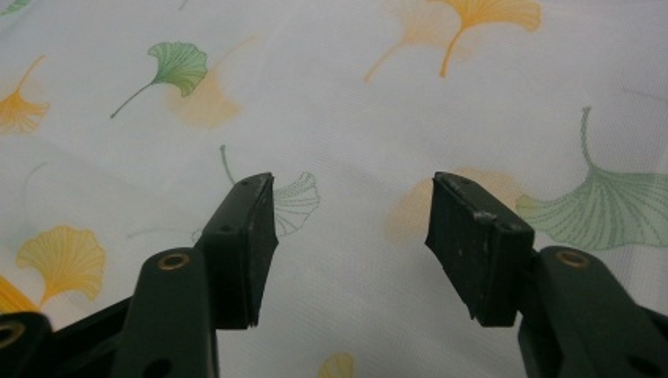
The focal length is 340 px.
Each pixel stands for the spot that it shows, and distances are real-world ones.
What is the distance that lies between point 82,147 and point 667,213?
261 mm

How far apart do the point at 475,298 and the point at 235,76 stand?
16.1 centimetres

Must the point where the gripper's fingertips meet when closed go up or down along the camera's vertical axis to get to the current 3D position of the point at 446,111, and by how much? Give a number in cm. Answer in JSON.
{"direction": "up", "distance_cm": 4.1}

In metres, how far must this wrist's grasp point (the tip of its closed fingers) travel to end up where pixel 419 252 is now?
0.03

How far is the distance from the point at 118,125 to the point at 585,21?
0.24 m

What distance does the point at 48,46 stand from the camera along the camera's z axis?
232mm

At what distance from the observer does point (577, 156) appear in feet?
0.42

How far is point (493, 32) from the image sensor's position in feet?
0.53

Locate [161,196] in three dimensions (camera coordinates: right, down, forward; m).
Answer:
(-0.081, 0.004, 0.161)

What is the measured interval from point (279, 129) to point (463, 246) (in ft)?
0.36

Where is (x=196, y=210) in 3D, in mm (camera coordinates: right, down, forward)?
(-62, 10, 154)

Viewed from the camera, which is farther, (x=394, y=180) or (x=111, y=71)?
(x=111, y=71)

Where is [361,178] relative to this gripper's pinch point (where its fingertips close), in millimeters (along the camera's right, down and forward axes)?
(3, -11, 33)

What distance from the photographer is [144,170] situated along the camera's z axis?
0.557 ft

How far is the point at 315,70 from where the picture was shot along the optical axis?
0.17 meters

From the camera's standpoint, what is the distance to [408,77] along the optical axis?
0.530ft

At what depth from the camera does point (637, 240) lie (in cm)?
11.4

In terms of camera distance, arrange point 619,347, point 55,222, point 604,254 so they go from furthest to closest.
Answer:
point 55,222 > point 604,254 > point 619,347

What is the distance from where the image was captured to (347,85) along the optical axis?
0.17 m

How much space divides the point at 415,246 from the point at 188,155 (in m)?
0.12

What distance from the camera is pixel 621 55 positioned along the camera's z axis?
143mm

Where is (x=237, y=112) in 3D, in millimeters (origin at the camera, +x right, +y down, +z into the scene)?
(-49, -39, 174)

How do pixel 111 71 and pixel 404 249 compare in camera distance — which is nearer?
pixel 404 249

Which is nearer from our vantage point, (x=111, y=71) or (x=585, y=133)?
(x=585, y=133)

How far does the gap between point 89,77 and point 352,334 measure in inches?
8.53

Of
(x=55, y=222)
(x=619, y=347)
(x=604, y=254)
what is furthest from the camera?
(x=55, y=222)

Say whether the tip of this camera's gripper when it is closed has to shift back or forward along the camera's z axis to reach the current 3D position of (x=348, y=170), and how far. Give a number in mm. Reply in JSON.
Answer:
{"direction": "forward", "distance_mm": 36}
